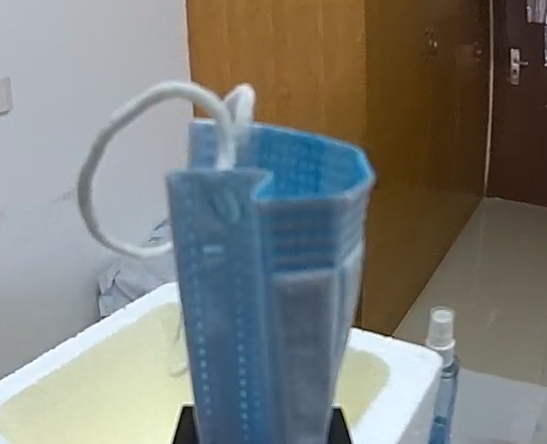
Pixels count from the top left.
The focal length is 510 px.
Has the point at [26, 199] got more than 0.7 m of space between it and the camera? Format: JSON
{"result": true}
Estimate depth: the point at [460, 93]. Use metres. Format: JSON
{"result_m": 2.48}
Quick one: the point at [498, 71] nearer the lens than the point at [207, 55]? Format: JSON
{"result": false}
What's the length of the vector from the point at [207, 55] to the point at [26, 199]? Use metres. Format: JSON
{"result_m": 0.73}
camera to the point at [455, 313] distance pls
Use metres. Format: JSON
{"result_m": 2.04}
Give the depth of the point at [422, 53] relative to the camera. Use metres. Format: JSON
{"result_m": 1.76}
